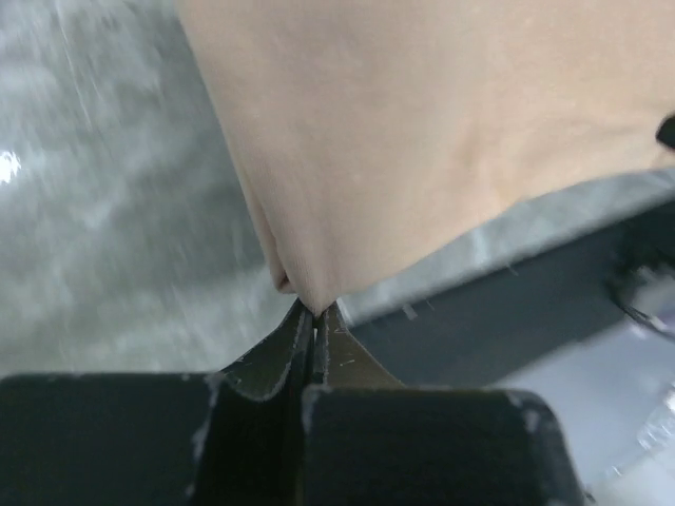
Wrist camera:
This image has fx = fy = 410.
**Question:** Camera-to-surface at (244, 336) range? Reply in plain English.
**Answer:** It's about 0.198 m away.

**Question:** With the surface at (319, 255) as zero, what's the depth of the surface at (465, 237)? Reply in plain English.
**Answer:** It's 0.077 m farther away.

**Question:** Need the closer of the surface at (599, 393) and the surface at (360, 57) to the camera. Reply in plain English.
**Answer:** The surface at (360, 57).

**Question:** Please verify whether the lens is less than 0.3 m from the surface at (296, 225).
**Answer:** yes

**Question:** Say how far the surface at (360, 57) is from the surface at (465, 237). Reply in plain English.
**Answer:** Approximately 0.126 m.

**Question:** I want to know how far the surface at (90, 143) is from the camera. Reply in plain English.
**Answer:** 0.133 m, roughly.

